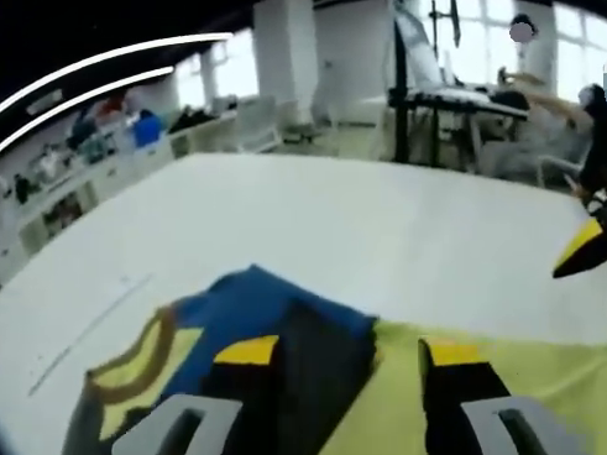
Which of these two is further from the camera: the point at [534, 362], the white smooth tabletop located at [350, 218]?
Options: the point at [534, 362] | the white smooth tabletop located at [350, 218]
the white smooth tabletop located at [350, 218]
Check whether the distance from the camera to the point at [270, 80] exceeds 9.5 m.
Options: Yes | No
No
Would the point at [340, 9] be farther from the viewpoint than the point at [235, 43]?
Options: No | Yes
No
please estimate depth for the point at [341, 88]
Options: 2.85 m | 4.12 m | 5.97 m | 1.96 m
4.12 m
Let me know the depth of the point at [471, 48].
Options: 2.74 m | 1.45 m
2.74 m
